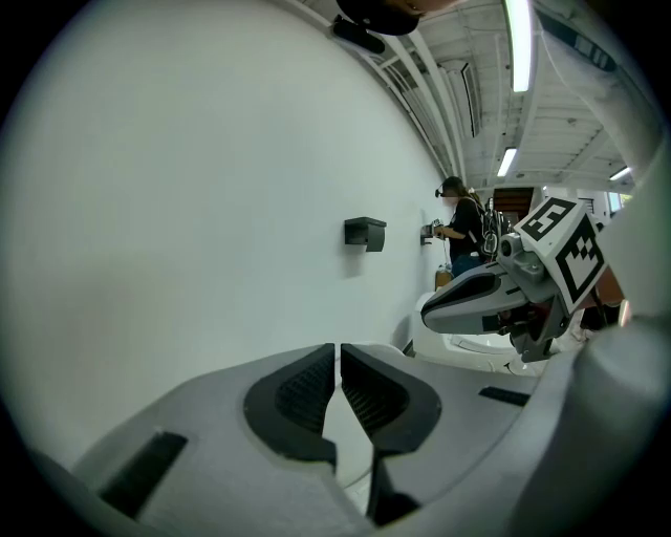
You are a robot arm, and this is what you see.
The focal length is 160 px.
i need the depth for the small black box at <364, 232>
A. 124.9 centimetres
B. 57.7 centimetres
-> B. 57.7 centimetres
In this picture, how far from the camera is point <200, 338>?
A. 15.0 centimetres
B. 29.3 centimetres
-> B. 29.3 centimetres
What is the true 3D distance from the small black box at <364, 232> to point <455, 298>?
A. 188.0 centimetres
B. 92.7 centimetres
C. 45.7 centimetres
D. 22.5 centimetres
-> C. 45.7 centimetres
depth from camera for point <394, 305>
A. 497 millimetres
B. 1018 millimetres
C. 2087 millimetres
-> B. 1018 millimetres
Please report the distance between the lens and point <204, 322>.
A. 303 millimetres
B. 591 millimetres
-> A. 303 millimetres
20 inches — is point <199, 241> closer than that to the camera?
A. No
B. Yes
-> B. Yes
